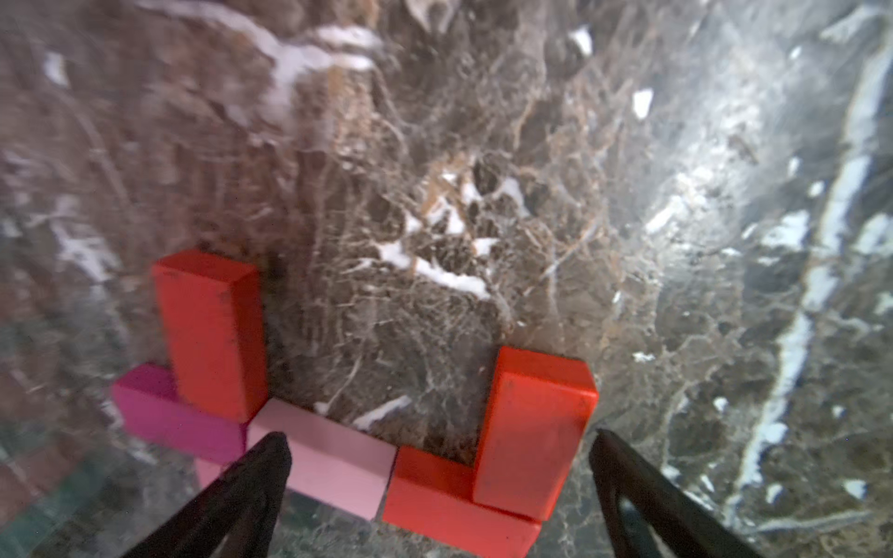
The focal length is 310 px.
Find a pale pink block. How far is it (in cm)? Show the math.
Location: (333, 459)
Edge pixels: (248, 429), (387, 486)
Apparent size = sqrt((387 - 248)^2 + (486 - 429)^2) = 150 px
True size ≈ 6.1 cm
Depth = focal length * true size / apparent size = 310 * 6.1 / 150 = 12.6 cm
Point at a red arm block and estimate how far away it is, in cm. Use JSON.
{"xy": [212, 333], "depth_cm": 11.1}
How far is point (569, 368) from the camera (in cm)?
10.1
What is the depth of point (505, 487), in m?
0.114
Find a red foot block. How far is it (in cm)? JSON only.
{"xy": [531, 431], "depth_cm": 10.2}
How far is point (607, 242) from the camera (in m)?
0.091
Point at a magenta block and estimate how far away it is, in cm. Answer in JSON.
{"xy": [168, 415], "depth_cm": 13.4}
